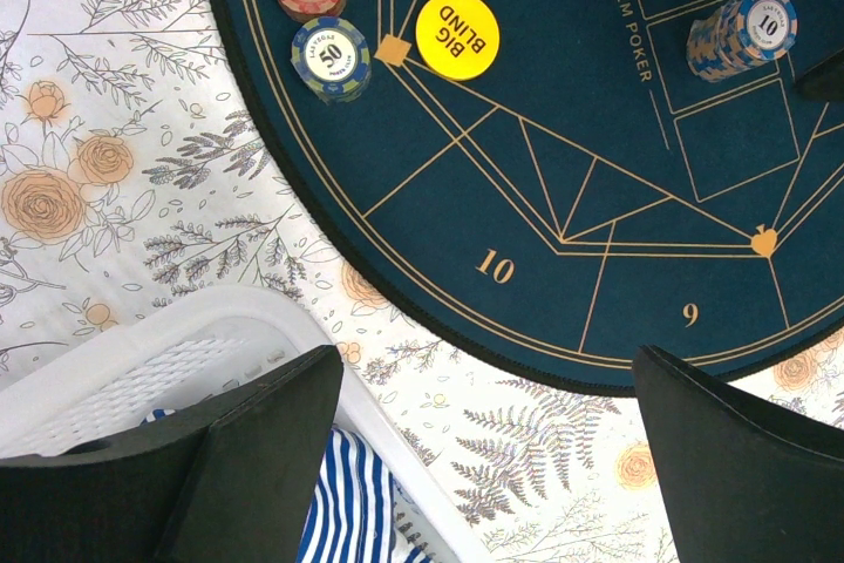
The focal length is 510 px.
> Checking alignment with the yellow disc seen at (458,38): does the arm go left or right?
left
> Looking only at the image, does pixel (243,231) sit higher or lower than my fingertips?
Higher
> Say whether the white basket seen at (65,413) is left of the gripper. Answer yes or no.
Yes
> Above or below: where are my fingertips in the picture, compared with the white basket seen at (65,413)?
Above
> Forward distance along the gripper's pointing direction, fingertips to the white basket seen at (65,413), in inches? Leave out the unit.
0.5
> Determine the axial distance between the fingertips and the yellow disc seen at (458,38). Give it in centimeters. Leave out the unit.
22.7
